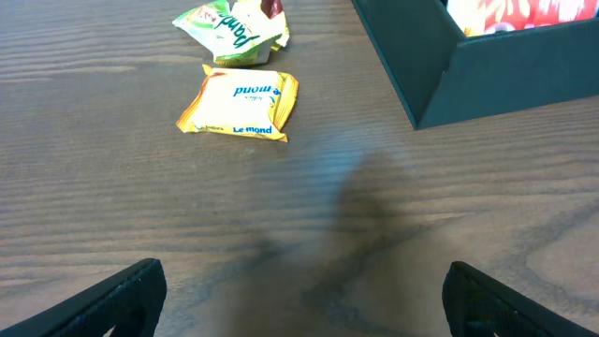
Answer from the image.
[request] Estimate the straight-line distance from the gripper tips to the yellow packet seen at (241, 104).
[reply] 6.0 inches
[request] What two moves in the plane perpendicular to the gripper's axis would put the TCP in line with the green packet seen at (236, 33)?
[reply] left 2.0 inches / up 2.5 inches
[request] fingertips to the green packet seen at (236, 33), forward component along the gripper's axis only?
[reply] 7.5 inches
